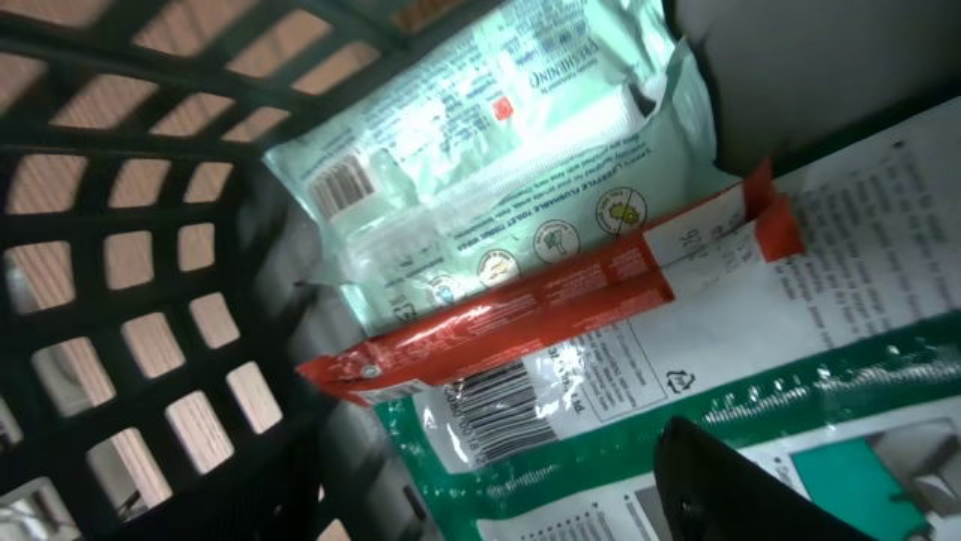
What distance lies between the packet at 436,185 and the tips of the gripper? 7.5 centimeters
Before grasping the barcode at 341,187, does the gripper need to go left? True or false? true
Looking down the gripper's axis, how far ahead of the tips is the barcode at 341,187? 7.5 centimeters
